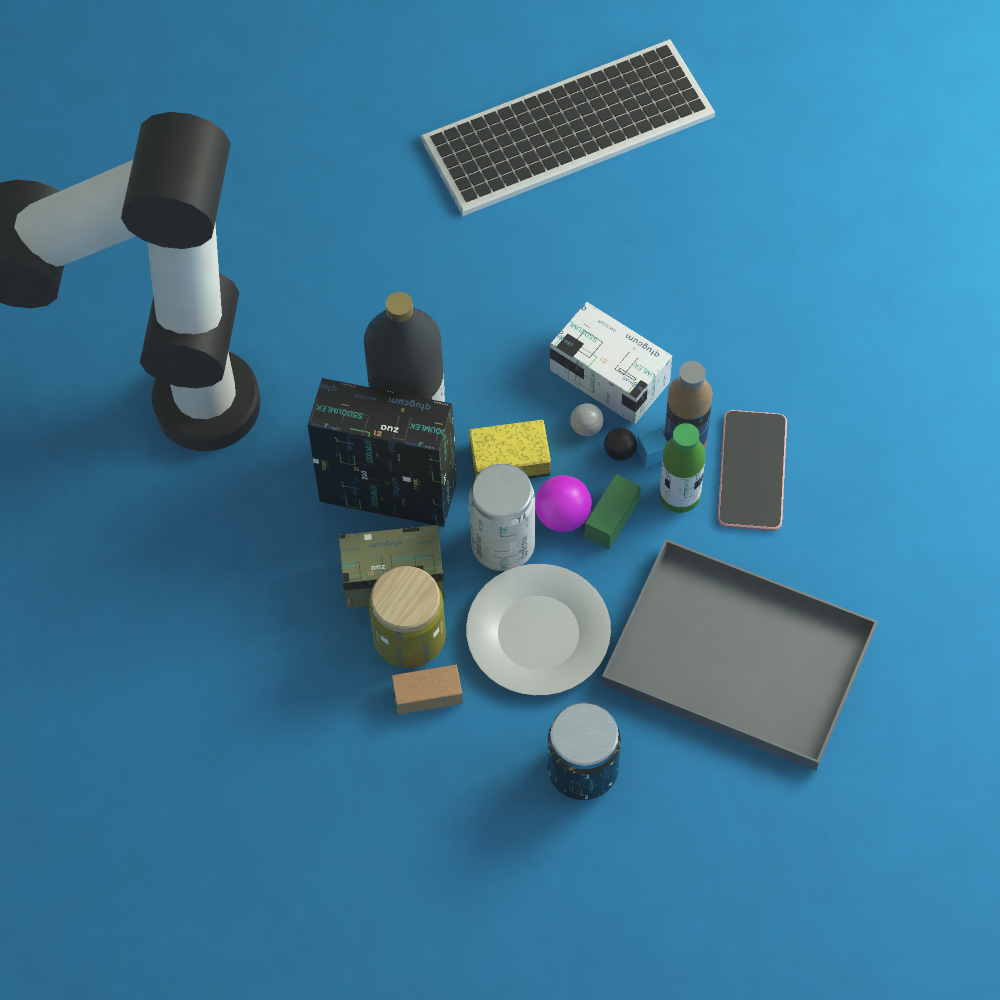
Question: Compute the depth of the jar located at <583, 751> in camera coordinates. Answer in meters. Just the number.
Answer: 2.88

Question: Give the depth of the ball located at <620, 444> relative to the camera. Answer in meters. Just the number.
Answer: 3.13

Question: depth of the block located at <612, 511>
Answer in meters. Just the number.
Answer: 3.09

Question: Depth of the phone located at <752, 470> from the viewer? Answer in meters. Just the number.
Answer: 3.15

Question: Let me check the distance from the block located at <612, 511> to the ball located at <620, 444>. Answer in meters. Just the number.
Answer: 0.09

Question: From this vantage point, how far off is the surface at <335, 463>? Answer in meters. Just the number.
Answer: 3.05

Question: Tell me if the surface at <595, 635> is nearer to the camera than 5 metres.
Answer: yes

Question: Estimate the distance that separates the jar located at <583, 751> and the surface at <523, 478>. Answer in meters. Just the number.
Answer: 0.33

